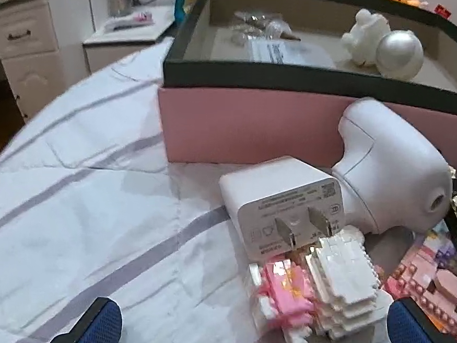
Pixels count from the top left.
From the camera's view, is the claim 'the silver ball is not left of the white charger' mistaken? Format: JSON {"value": "no"}
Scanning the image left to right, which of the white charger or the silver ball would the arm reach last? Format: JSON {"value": "the silver ball"}
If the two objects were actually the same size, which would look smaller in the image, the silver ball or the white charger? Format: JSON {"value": "the silver ball"}
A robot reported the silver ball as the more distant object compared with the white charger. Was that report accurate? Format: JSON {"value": "yes"}
